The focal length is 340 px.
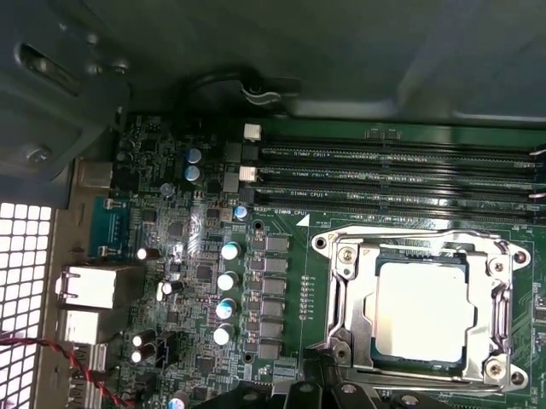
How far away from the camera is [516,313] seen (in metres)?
0.158

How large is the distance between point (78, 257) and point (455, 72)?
180 millimetres

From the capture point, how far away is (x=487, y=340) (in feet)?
0.500

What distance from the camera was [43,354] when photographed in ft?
0.472

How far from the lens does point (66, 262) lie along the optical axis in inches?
6.07

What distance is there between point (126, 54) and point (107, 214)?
0.084m

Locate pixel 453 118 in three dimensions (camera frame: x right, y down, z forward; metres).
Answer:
(0.087, -0.043, 0.162)

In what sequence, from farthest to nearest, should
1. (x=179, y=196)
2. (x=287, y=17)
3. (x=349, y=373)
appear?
(x=179, y=196)
(x=349, y=373)
(x=287, y=17)

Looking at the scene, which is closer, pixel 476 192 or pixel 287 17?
pixel 287 17

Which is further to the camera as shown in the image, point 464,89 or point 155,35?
point 464,89

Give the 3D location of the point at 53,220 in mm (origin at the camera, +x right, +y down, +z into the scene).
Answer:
(-95, 5, 146)

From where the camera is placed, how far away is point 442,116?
16.2 cm

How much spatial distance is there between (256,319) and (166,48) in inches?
4.98

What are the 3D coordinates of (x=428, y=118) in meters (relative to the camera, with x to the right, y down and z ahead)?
(0.076, -0.044, 0.165)

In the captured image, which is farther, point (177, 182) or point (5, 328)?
point (177, 182)

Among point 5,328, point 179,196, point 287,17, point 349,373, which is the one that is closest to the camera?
point 287,17

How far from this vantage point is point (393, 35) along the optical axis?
0.351 feet

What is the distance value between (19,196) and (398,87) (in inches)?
6.15

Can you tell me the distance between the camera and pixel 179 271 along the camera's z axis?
0.573ft

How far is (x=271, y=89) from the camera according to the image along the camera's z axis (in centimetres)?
15.4

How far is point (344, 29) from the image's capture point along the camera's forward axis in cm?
10.6

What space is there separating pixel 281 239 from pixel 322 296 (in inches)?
1.38
